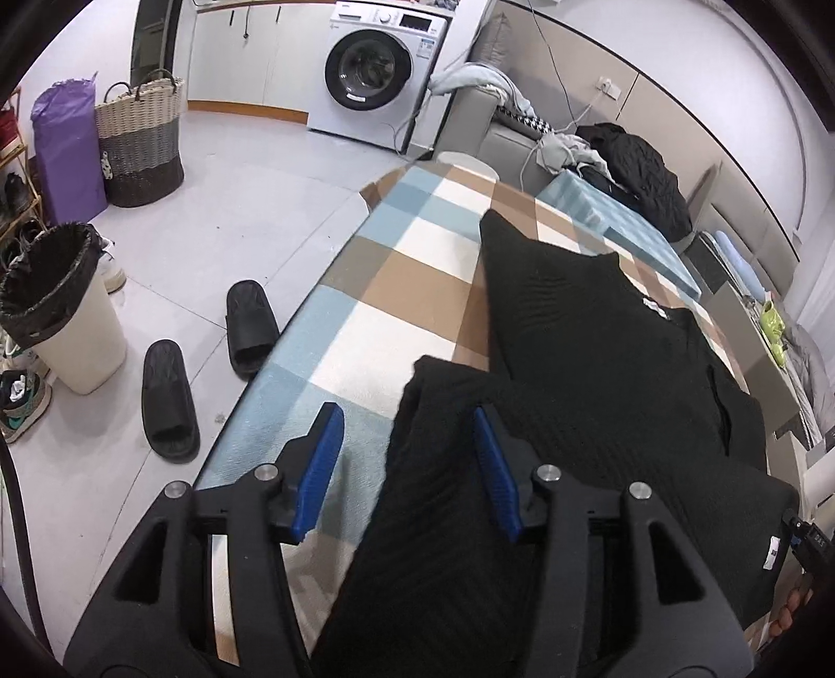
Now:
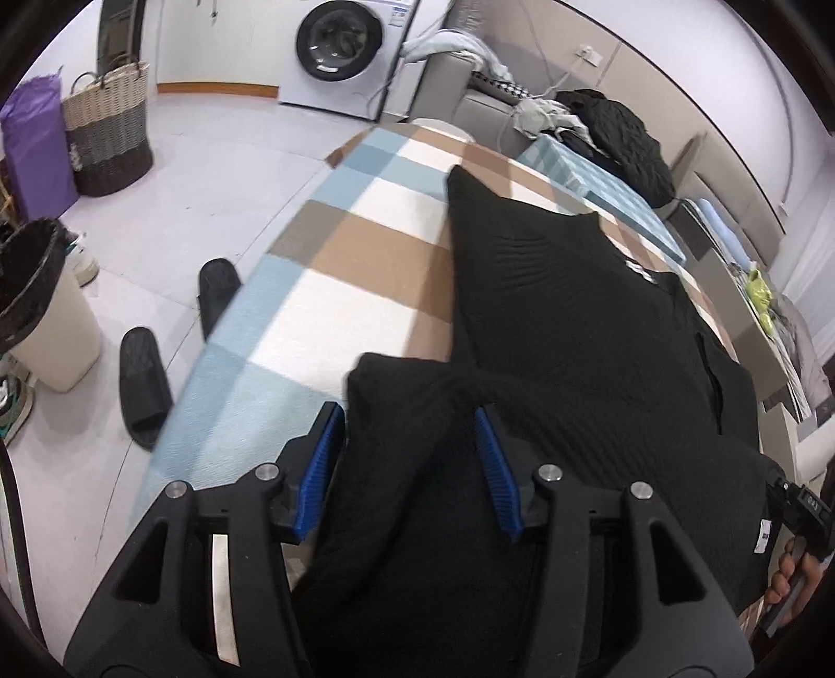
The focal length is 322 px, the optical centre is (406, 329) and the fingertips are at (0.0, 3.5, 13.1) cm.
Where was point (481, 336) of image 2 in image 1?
[514, 370]
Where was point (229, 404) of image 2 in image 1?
[289, 421]
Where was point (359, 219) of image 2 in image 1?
[402, 257]
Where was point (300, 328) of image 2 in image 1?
[354, 356]
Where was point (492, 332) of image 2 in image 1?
[523, 366]
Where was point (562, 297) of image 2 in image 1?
[582, 335]
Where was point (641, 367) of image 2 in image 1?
[652, 400]
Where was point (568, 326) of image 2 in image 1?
[587, 362]
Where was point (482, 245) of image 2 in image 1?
[513, 284]
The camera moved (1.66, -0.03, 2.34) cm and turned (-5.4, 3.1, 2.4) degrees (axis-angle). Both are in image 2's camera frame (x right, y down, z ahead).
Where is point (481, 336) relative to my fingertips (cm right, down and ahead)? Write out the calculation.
Match in image 1: (514, 370)
Lens distortion: too large to triangulate
Depth: about 19.0 cm
Right of the camera: about 4.6 cm
Down from the camera: about 0.4 cm
Offset = (right, down, depth) - fingertips = (4.6, 0.4, 19.0) - (0.0, 3.5, 13.1) = (4.6, -3.1, 5.9) cm
Between the fingers? no
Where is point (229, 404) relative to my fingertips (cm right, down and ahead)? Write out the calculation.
Match in image 1: (289, 421)
Lens distortion: too large to triangulate
Depth: about 13.6 cm
Right of the camera: about -8.6 cm
Down from the camera: about 3.7 cm
Offset = (right, down, depth) - fingertips = (-8.6, 3.7, 13.6) - (0.0, 3.5, 13.1) = (-8.6, 0.2, 0.5) cm
Between the fingers? no
